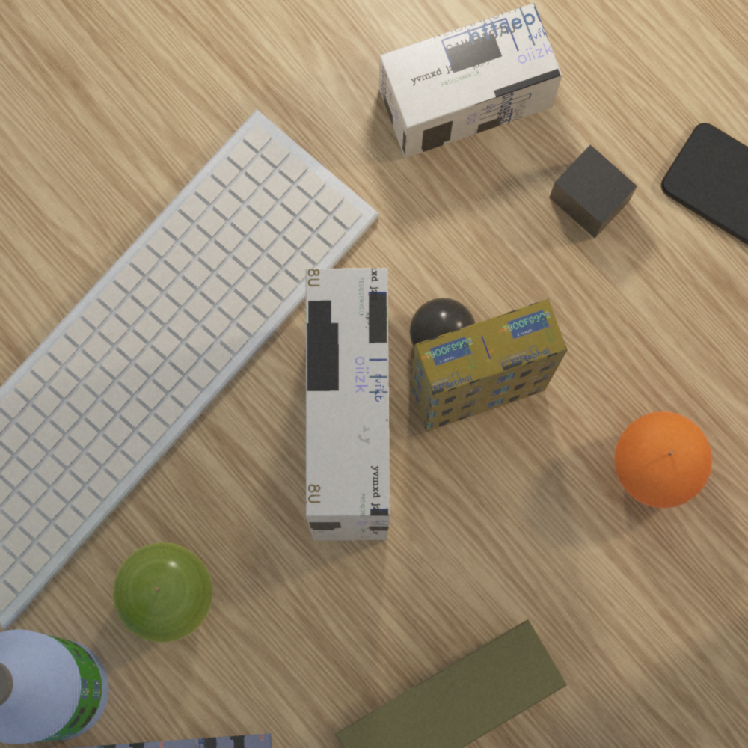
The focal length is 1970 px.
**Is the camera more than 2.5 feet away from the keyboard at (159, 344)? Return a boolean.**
True

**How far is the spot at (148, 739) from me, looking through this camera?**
Its depth is about 4.9 feet.

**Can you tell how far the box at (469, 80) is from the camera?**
I'd say 4.9 feet.

